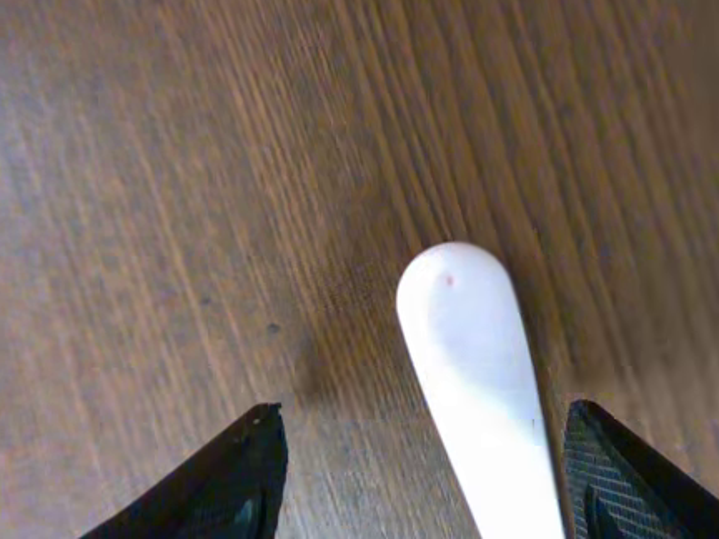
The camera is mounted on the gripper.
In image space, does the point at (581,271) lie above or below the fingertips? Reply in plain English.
The point at (581,271) appears above the fingertips in the camera image.
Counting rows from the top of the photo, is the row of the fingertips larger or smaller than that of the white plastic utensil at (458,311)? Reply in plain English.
The row number is larger for the fingertips.
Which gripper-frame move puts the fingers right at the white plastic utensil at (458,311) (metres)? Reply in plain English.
0.007 m to the right, 0.014 m up and 0.017 m forward in the hand's frame.
